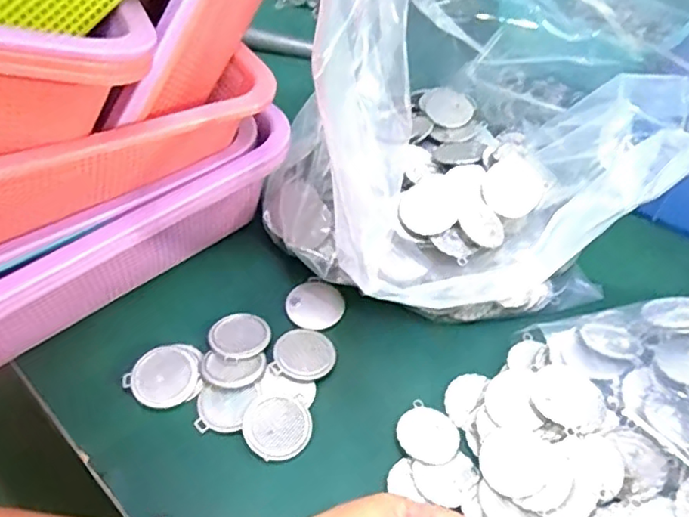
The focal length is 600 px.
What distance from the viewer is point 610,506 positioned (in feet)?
1.074

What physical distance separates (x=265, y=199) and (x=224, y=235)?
0.132 ft

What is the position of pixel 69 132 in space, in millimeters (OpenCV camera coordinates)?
(-135, -62, 293)

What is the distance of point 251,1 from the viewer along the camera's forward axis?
1.230 ft

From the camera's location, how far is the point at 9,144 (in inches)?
11.10

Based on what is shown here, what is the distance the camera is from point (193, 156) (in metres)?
0.378

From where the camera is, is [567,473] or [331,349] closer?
[567,473]

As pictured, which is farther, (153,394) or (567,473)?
(153,394)

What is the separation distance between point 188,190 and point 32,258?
0.094 m

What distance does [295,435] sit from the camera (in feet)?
1.171

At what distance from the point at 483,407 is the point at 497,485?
0.046 meters

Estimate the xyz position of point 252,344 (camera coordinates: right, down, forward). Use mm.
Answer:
(-60, 56, 393)

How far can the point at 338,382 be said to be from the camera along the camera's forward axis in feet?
1.261

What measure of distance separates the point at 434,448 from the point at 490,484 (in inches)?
1.45

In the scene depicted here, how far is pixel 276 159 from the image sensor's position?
1.301ft

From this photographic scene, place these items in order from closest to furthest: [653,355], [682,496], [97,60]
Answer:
[97,60]
[682,496]
[653,355]

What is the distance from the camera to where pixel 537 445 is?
339 millimetres

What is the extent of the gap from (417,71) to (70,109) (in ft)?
0.975

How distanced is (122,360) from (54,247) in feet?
0.289

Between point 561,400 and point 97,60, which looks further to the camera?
point 561,400

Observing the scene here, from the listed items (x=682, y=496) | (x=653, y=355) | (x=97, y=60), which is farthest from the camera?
(x=653, y=355)

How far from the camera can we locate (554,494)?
0.325 metres

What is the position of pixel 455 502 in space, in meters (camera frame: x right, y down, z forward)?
(0.062, 0.135, 0.331)
